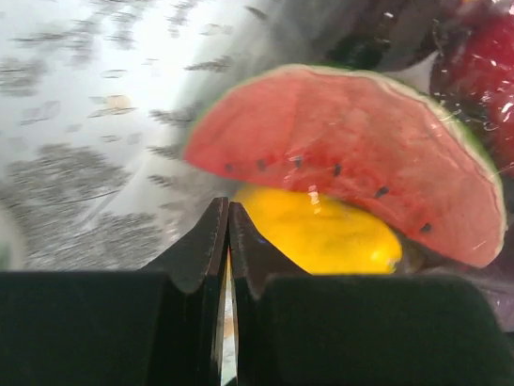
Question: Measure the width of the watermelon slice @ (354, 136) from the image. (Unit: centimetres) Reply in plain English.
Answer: Side to side, the width of the watermelon slice @ (354, 136) is about 5.8 centimetres.

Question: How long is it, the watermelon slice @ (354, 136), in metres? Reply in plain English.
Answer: From one end to the other, the watermelon slice @ (354, 136) is roughly 0.124 metres.

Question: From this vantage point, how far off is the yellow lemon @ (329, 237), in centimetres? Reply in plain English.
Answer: The range from the camera to the yellow lemon @ (329, 237) is 16.9 centimetres.

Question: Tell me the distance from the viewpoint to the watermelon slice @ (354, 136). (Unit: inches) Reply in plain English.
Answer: Along the camera's viewing axis, the watermelon slice @ (354, 136) is 6.2 inches out.

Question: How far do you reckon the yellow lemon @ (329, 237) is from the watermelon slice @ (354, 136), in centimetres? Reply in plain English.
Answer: The distance of the yellow lemon @ (329, 237) from the watermelon slice @ (354, 136) is about 4.7 centimetres.

